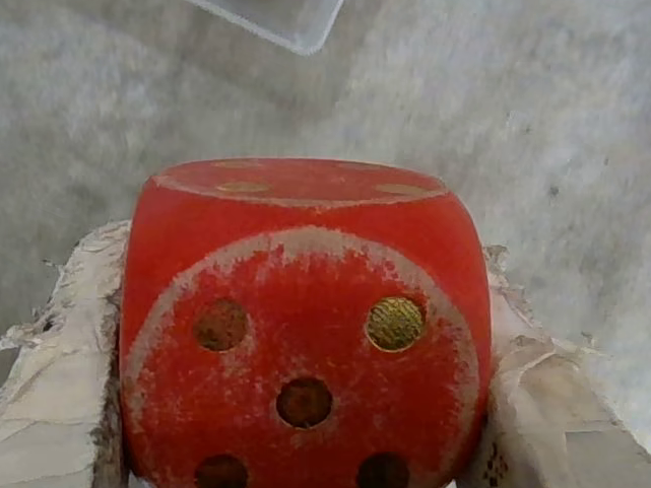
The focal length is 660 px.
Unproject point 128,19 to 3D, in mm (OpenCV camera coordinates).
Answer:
(-137, -155, 449)

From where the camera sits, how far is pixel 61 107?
45.4 centimetres

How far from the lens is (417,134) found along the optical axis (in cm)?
48.3

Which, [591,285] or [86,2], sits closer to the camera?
[86,2]

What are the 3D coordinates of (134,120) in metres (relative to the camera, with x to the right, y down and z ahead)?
(-0.138, -0.089, 0.462)

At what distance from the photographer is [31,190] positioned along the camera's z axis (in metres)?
0.463

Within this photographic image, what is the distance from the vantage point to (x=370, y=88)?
474 millimetres

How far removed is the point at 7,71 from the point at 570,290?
441 millimetres

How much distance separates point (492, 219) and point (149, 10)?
11.20 inches

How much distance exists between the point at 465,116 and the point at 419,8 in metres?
0.079

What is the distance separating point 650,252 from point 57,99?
0.445 meters

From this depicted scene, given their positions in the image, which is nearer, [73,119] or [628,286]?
[73,119]

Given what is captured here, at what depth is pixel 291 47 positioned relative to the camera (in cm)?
45.1

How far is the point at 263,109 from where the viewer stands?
47.0 cm

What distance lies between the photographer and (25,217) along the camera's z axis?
0.466 meters

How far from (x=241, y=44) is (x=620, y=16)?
25.5cm

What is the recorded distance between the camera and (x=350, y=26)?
18.27 inches

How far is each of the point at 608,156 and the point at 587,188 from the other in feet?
0.083

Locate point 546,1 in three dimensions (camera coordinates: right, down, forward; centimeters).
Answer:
(14.5, -16.1, 47.4)

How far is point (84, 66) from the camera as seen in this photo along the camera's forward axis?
0.451m
